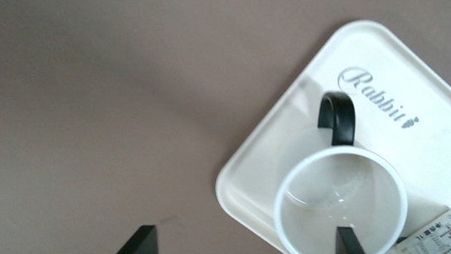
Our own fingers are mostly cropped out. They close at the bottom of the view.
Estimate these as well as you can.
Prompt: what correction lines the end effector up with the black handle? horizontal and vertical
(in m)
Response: Right by 0.060 meters, up by 0.065 meters

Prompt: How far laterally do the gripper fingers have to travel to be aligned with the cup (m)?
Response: Right by 0.081 meters

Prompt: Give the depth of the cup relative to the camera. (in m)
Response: 0.309 meters

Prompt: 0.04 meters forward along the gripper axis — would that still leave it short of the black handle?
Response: Yes

